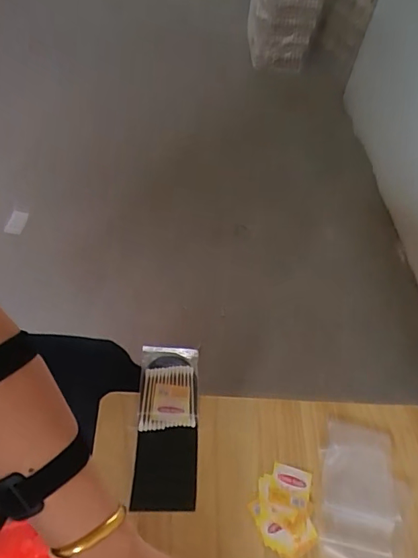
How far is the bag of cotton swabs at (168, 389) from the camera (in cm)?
52.6
